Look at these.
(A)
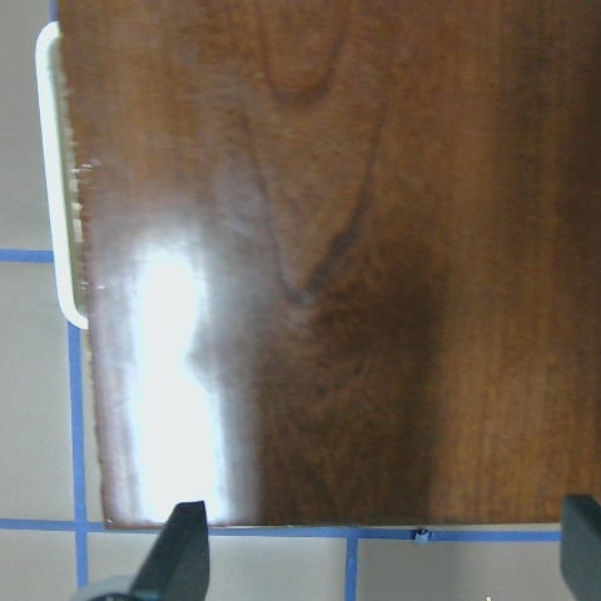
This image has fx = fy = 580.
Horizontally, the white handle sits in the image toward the left.
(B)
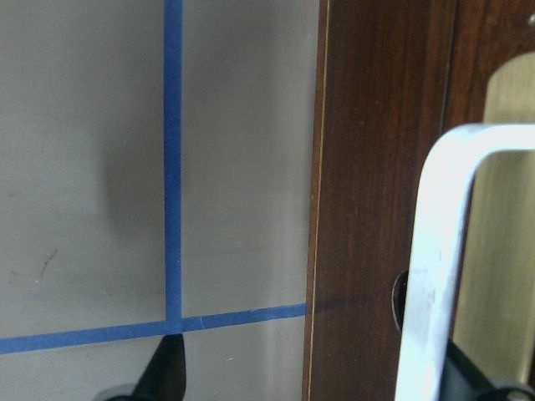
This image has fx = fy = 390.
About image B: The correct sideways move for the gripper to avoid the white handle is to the left.
